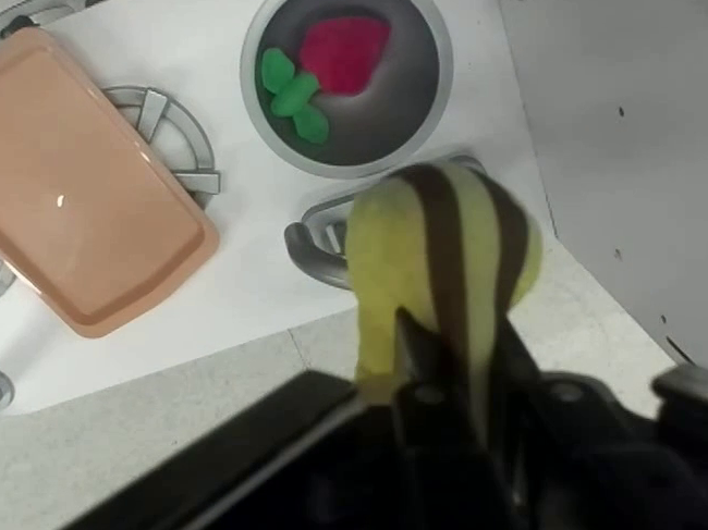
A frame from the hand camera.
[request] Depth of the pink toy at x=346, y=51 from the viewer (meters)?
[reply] 0.633 meters or so.
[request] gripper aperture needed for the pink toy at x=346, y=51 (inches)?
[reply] About 2.4 inches across.
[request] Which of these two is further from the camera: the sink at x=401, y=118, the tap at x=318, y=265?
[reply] Probably the sink.
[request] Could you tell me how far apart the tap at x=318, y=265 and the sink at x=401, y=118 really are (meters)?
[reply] It comes to 0.188 meters.
